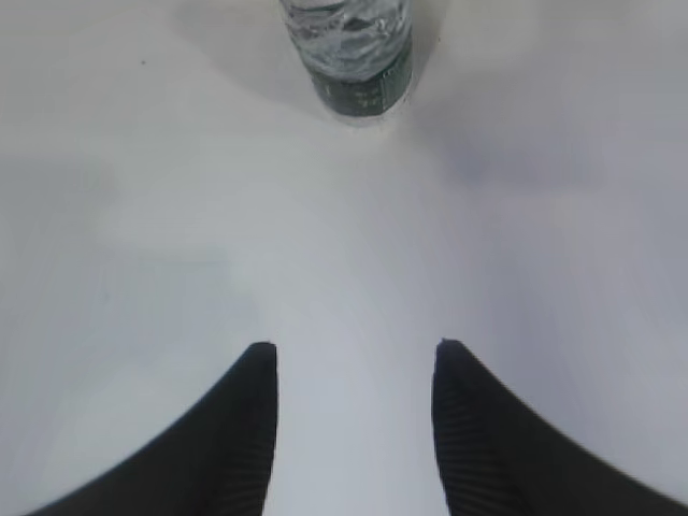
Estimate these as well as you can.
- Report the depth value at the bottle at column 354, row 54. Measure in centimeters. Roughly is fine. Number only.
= 24
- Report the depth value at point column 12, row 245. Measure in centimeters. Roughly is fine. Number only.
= 36
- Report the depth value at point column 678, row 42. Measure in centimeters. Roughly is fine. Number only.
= 32
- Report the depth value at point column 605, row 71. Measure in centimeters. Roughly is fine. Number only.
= 32
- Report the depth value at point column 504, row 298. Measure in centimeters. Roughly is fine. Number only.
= 31
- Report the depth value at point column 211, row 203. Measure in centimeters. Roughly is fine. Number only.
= 35
